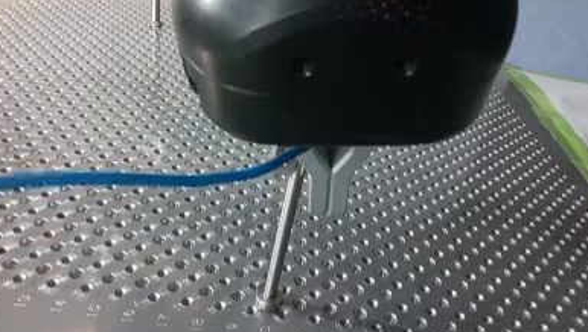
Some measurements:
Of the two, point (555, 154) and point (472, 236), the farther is point (555, 154).
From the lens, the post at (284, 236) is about 26 cm away.
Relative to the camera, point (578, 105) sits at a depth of 73 cm.
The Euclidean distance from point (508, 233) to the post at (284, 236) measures 24 cm.
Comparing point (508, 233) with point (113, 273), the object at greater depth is point (508, 233).
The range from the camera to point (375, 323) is 29 cm.
